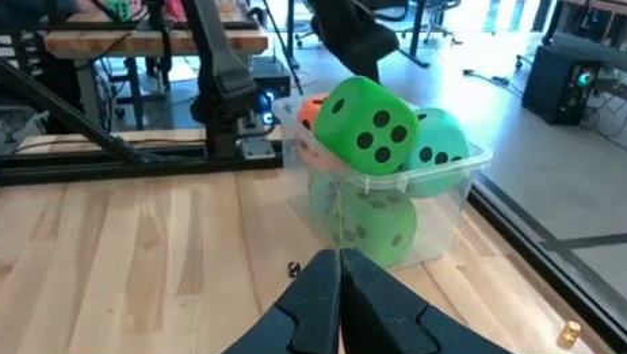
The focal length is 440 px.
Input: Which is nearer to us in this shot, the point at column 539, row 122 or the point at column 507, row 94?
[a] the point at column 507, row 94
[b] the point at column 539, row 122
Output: b
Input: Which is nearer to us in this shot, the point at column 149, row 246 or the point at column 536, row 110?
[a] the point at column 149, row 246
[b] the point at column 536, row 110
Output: a
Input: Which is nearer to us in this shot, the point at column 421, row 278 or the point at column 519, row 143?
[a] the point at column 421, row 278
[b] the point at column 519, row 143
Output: a
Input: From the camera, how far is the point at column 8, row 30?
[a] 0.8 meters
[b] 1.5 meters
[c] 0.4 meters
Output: b
